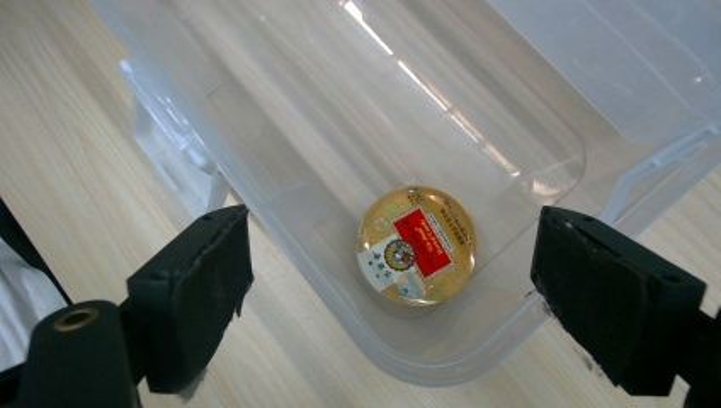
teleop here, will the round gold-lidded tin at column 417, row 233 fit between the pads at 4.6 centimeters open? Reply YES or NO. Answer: NO
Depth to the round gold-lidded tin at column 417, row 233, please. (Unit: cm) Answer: 21.2 centimeters
